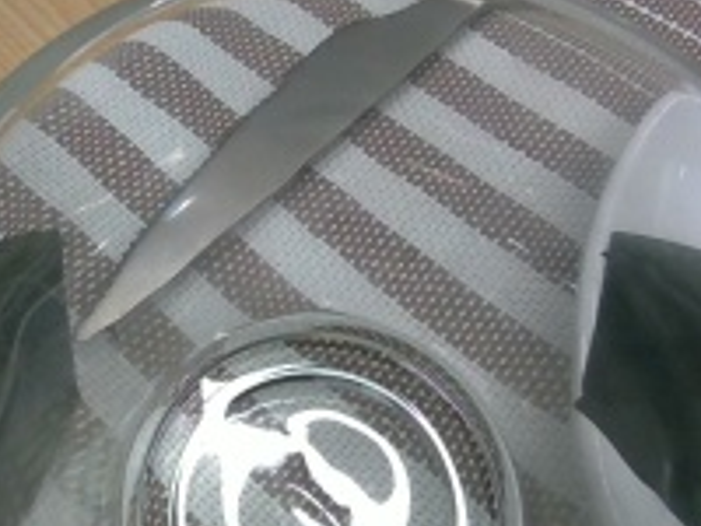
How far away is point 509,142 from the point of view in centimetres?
15.8

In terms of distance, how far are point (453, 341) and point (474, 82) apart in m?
0.054

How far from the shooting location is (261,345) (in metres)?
0.131

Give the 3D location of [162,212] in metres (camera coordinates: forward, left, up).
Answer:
(0.131, 0.033, 0.009)

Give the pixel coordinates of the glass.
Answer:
[401,334]

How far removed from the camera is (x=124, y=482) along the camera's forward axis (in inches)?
4.08

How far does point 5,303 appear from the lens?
0.296ft

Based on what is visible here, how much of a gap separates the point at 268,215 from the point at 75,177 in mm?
50

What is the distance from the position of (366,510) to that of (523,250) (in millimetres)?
57

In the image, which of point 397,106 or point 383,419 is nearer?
point 383,419

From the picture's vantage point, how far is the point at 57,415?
101mm

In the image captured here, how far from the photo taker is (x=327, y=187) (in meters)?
0.159

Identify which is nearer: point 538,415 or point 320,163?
point 538,415

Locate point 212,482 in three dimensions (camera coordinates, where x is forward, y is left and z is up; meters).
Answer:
(0.120, 0.022, -0.035)

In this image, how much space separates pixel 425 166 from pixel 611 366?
0.225 ft

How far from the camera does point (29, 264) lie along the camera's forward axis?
0.097 metres

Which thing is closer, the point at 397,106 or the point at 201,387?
the point at 201,387

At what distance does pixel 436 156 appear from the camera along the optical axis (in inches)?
6.37
